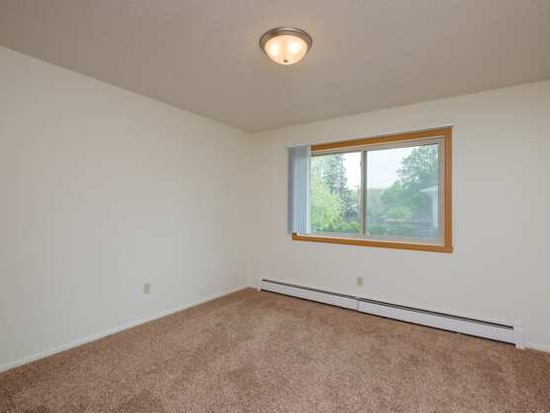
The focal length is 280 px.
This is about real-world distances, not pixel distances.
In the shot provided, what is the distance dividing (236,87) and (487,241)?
2810 millimetres

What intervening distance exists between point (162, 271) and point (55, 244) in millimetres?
1040

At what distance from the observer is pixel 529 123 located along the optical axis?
2410 mm

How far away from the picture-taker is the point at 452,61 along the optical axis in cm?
211

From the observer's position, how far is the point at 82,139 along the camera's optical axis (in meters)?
2.49

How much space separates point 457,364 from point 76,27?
11.8 ft

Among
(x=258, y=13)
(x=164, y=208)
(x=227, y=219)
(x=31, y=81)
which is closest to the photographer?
(x=258, y=13)

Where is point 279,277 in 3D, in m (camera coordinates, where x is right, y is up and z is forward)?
(0.07, -1.01, 3.95)

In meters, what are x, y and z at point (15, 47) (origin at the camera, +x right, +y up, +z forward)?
(-1.89, 1.16, 2.08)

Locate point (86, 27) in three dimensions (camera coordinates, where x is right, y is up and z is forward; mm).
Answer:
(-1222, 1163, 1841)

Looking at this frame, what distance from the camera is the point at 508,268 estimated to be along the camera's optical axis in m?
2.49

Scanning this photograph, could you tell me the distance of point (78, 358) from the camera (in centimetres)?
224

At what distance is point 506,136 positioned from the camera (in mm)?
2508

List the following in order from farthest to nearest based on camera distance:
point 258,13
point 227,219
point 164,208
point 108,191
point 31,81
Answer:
point 227,219 → point 164,208 → point 108,191 → point 31,81 → point 258,13

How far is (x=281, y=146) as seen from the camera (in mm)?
4003

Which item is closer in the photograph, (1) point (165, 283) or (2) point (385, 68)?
(2) point (385, 68)

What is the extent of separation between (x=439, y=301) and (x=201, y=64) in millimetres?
3165

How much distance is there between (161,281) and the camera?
312 centimetres

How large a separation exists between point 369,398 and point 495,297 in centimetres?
170

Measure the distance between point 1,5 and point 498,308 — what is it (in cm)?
431

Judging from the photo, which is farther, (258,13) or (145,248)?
(145,248)

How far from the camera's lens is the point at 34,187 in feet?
7.32

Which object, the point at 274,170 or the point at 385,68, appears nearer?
the point at 385,68
